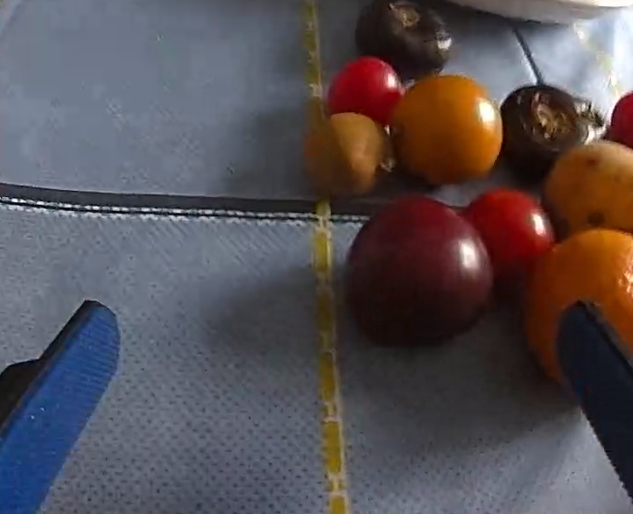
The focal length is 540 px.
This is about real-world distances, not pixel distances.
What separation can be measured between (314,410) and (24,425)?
7.9 centimetres

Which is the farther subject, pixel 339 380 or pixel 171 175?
pixel 171 175

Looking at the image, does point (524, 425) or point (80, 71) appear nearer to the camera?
point (524, 425)

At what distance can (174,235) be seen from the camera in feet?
0.53

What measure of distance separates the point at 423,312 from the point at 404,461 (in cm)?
4.0

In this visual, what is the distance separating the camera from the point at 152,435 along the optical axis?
0.13m

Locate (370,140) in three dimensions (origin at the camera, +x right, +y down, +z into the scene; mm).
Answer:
(17, -36, 164)

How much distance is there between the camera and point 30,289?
0.14m

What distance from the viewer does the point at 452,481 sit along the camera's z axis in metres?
0.13

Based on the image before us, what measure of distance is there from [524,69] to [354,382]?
0.565 feet

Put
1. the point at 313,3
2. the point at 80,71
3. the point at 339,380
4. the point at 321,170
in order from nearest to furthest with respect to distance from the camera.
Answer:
the point at 339,380
the point at 321,170
the point at 80,71
the point at 313,3

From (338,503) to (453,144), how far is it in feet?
0.37

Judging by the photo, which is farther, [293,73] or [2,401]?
[293,73]

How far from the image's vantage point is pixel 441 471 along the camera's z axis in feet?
0.43

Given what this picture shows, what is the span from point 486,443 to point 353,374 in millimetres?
42

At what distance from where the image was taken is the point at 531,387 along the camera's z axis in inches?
5.78

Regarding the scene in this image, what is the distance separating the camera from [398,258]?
13.3 centimetres

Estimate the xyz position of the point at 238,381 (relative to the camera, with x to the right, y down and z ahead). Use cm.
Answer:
(-2.1, 3.4, 14.1)

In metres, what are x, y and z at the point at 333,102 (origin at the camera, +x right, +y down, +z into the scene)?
(0.006, -0.054, 0.184)

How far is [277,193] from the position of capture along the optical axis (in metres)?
0.18

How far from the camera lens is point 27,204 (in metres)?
0.16

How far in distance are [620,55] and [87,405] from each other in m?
0.30

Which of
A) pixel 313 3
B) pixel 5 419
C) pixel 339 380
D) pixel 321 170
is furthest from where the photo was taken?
pixel 313 3
